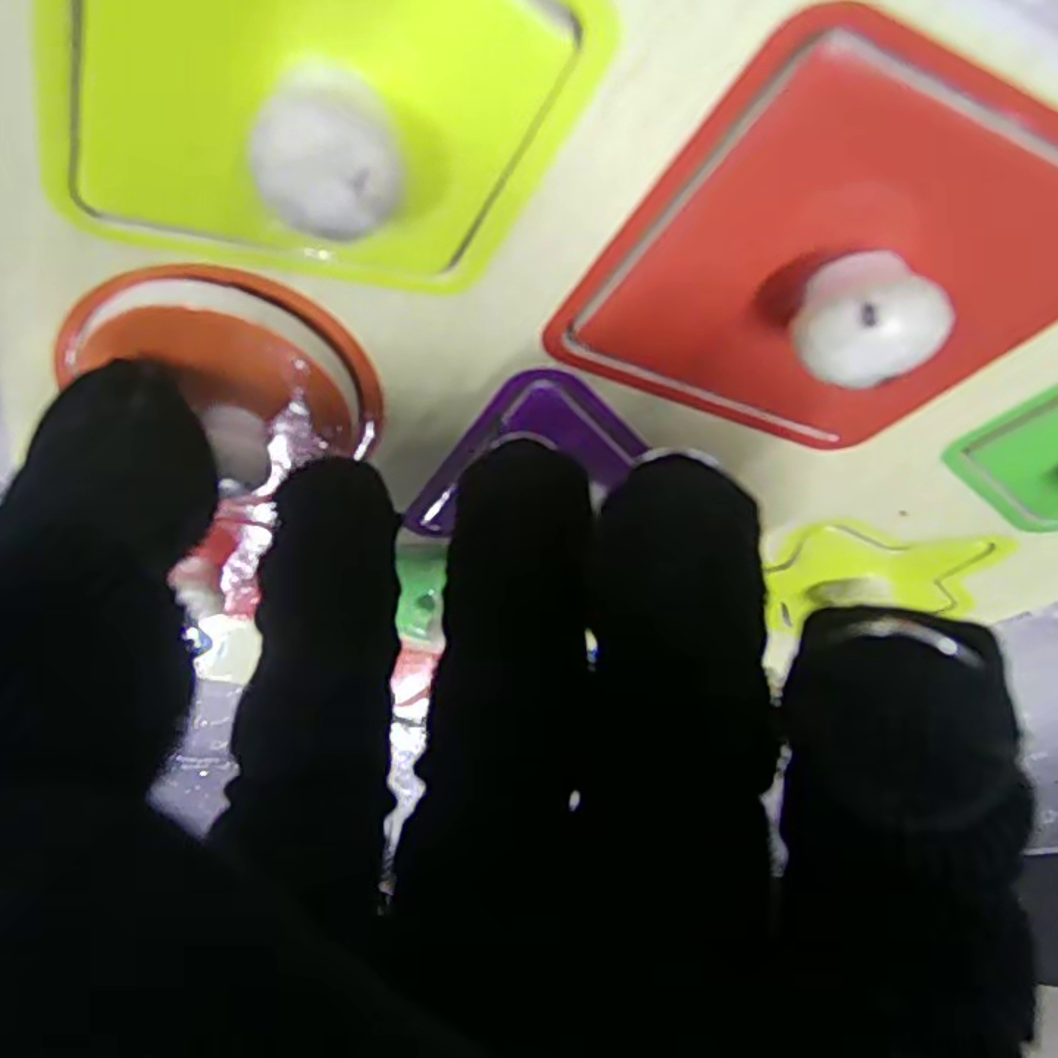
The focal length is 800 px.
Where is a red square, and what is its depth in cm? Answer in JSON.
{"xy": [872, 149], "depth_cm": 7.3}
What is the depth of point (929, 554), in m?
0.132
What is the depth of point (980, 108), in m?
0.069
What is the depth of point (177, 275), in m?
0.092
